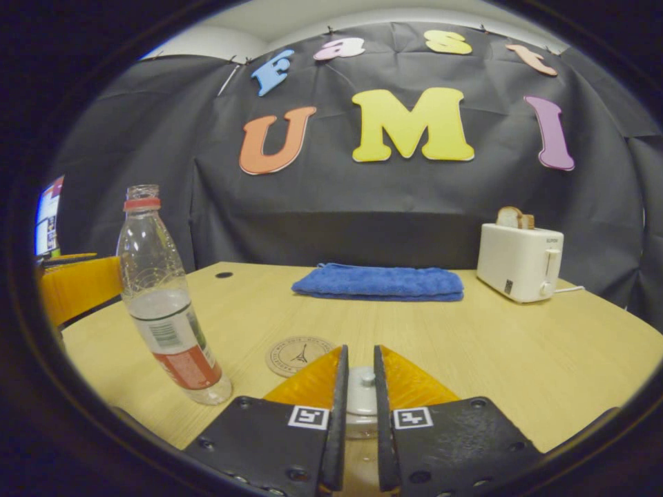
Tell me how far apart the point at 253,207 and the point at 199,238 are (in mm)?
317

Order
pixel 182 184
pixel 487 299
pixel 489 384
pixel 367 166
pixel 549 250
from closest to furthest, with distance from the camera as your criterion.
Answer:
pixel 489 384, pixel 549 250, pixel 487 299, pixel 367 166, pixel 182 184

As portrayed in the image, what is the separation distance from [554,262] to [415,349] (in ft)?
1.14

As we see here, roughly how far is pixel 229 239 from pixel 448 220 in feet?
2.54

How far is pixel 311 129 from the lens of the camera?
681 millimetres

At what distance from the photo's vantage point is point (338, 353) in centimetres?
12.6

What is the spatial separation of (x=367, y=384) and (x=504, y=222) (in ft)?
1.77

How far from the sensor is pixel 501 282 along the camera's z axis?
384mm

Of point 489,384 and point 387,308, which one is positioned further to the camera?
point 387,308

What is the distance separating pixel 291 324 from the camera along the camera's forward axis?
13.59 inches

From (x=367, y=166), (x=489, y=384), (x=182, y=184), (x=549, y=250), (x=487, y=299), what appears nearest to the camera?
(x=489, y=384)

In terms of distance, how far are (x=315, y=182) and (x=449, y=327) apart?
584 mm

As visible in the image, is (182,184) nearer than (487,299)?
No

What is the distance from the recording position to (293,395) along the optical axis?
3.11 inches

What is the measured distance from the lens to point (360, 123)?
2.009 feet

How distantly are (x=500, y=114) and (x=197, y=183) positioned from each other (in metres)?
1.17

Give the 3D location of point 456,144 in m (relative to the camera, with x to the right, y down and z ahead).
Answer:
(0.343, -0.345, 0.499)

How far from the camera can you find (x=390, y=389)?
8.1cm

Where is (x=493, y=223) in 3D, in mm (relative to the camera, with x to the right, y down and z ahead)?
(416, -77, 466)

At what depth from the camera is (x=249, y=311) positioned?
39.0 cm

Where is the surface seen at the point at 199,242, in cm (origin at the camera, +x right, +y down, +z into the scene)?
(-56.0, -3.1, 82.8)

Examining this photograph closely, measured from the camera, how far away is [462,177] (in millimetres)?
510

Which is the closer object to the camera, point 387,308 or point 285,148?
point 387,308
